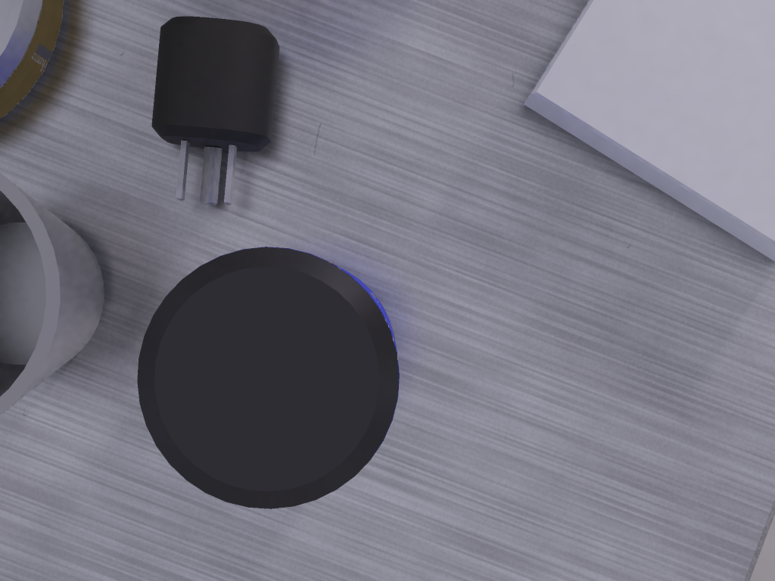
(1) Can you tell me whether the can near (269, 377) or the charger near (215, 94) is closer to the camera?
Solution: Measured from the camera, the closer of the can near (269, 377) and the charger near (215, 94) is the can.
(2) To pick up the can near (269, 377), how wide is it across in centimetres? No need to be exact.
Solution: The real width of the can near (269, 377) is roughly 5 centimetres.
